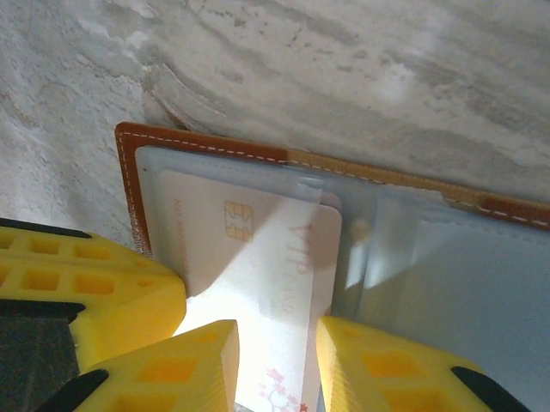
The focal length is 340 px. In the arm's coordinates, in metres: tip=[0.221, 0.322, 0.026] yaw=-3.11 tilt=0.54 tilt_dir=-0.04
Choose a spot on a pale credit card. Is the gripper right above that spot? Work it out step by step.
Pale credit card: at (253, 252)
Going straight down, the gripper lands at: (288, 322)
Offset right in the picture: about -0.011 m
Offset up in the picture: about 0.020 m
Picture right, in the arm's axes = (cos(yaw), sin(yaw)) = (cos(-3.11), sin(-3.11)) = (-1.000, -0.032)
Picture up, in the arm's axes = (-sin(yaw), cos(yaw)) = (0.032, -1.000)
Move = offset right * picture right + offset up * picture up = -0.011 * (-1.000, -0.032) + 0.020 * (0.032, -1.000) = (0.012, -0.020) m
Goal = tip + move = (0.221, 0.322) + (0.012, -0.020) = (0.233, 0.302) m
Distance to move = sqrt(0.012^2 + (-0.020)^2) = 0.023 m
Lined up (within 0.02 m)? 0.023 >= 0.02, so no
